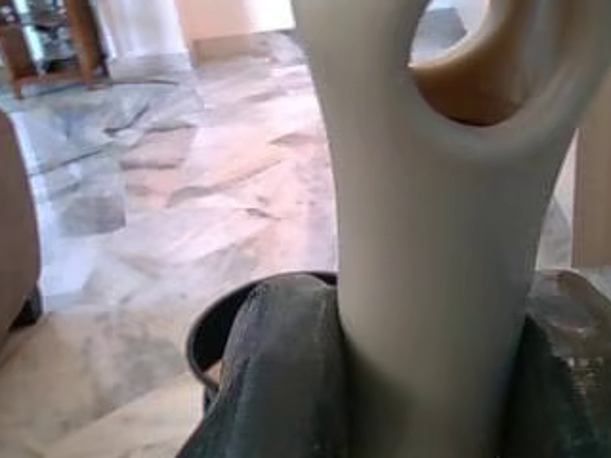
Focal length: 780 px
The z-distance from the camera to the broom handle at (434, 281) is 72 mm.
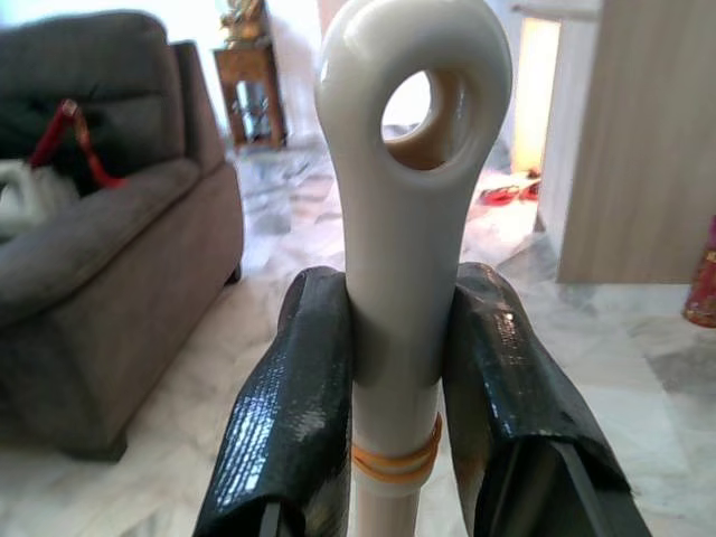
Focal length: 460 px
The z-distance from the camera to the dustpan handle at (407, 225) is 70 mm.
